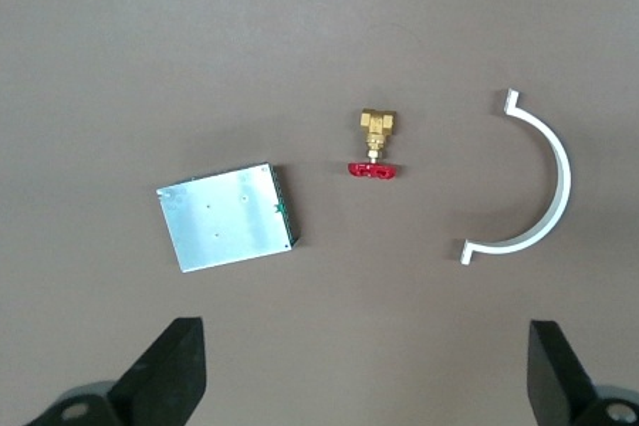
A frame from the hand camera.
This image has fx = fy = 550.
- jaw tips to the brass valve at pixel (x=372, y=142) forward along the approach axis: 43.1 cm
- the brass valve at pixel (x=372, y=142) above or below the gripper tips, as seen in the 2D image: above
